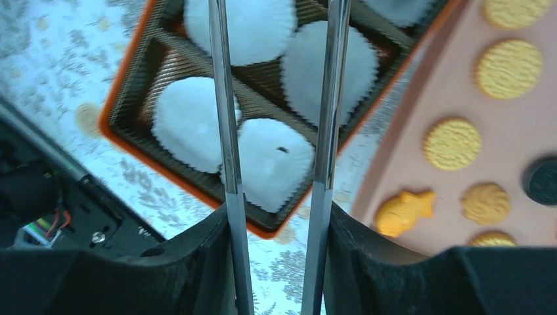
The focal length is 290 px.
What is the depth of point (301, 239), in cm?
33.3
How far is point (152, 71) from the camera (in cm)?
27.7
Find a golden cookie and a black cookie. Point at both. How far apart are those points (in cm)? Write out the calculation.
Golden cookie: at (509, 67), depth: about 23.2 cm
Black cookie: at (540, 174), depth: about 25.4 cm
Difference across the image: about 10.1 cm
Depth difference = 25.4 - 23.2 = 2.2 cm
Straight-line distance = sqrt(difference across the image^2 + depth difference^2) = sqrt(10.1^2 + 2.2^2) = 10.3 cm
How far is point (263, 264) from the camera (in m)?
0.349
